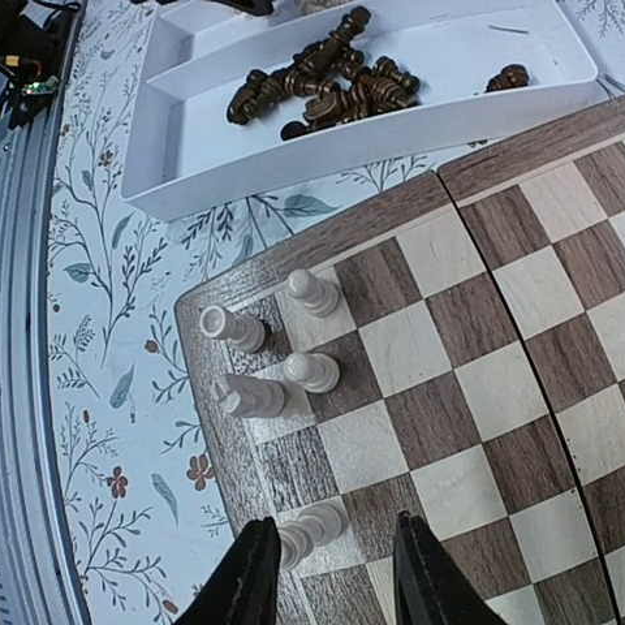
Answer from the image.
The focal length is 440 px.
How much more must the gripper move forward for its fingers to be level with the white two-compartment tray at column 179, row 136? Report lengths in meters. Roughly 0.241 m
What distance is the board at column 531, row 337 from the robot's fingertips? Report lengths in meters. Roughly 0.109 m
What planar nudge makes the fingers point straight at the white two-compartment tray? Report lengths in meters. Left by 0.102 m and up by 0.077 m
